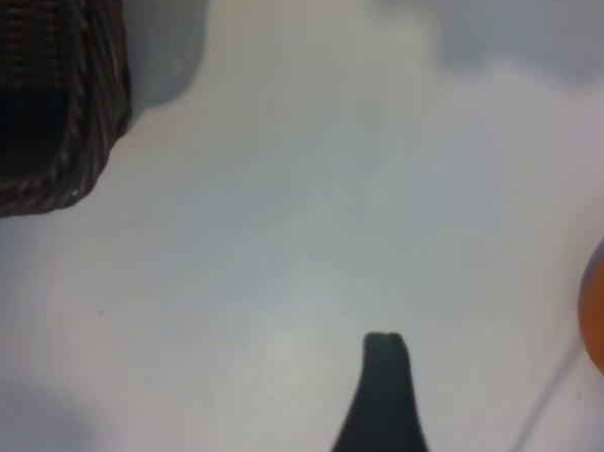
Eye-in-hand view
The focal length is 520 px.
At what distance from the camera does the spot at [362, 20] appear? Roughly 31.2 cm
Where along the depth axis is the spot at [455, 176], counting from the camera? Roughly 31.2 cm
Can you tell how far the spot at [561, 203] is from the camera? Roughly 31.0 cm
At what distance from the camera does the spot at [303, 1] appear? Roughly 31.5 cm
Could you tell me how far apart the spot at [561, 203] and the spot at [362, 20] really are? Roughly 16.2 cm
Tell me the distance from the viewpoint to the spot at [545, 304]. Roughly 31.5 cm
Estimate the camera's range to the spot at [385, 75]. Roughly 31.3 cm
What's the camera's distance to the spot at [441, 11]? Roughly 30.7 cm
